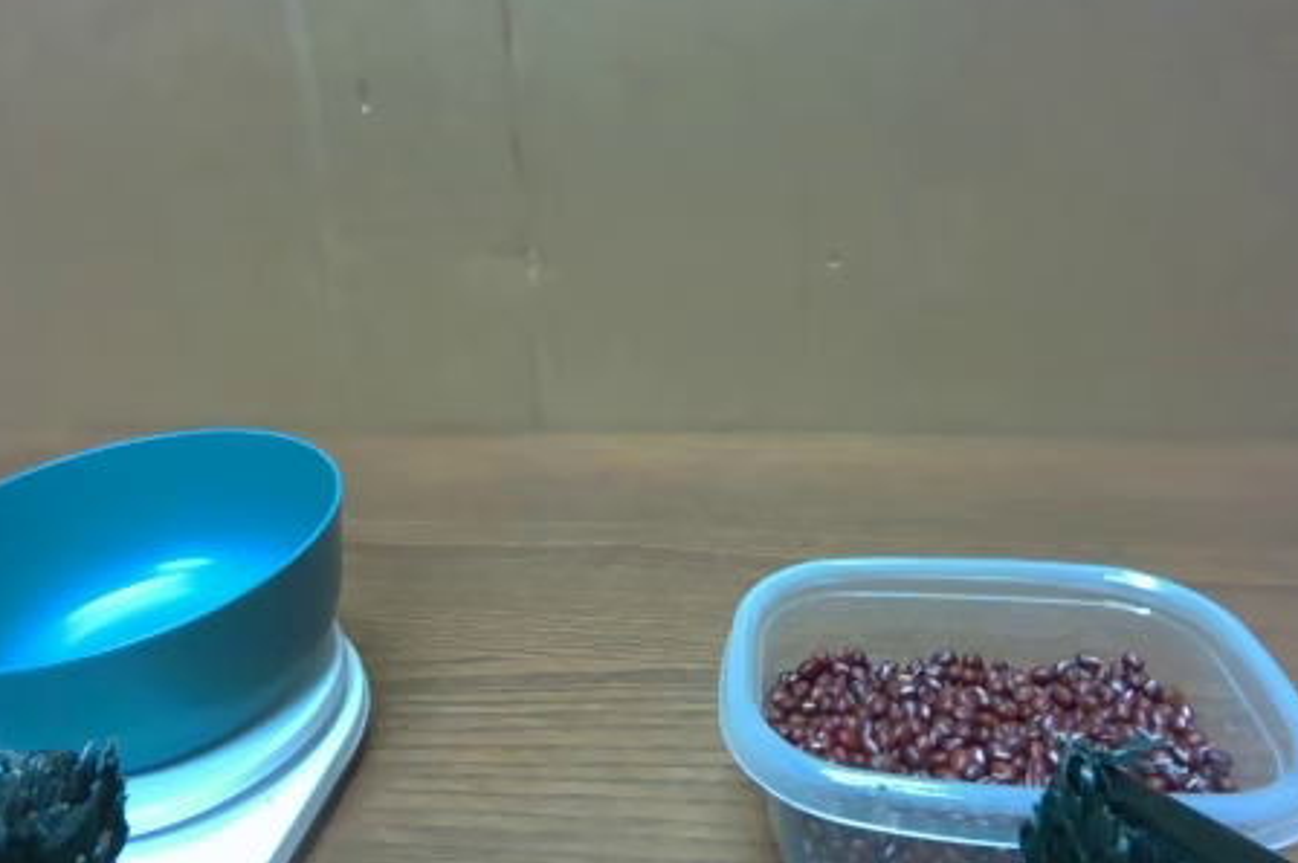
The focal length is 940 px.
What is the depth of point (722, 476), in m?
0.572
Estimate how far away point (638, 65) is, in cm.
55.2
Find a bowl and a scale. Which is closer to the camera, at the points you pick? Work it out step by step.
Bowl: pixel (102, 606), depth ≈ 40.0 cm
Scale: pixel (230, 803), depth ≈ 31.7 cm
Depths: 31.7 < 40.0
Closer to the camera: scale
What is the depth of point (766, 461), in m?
0.589
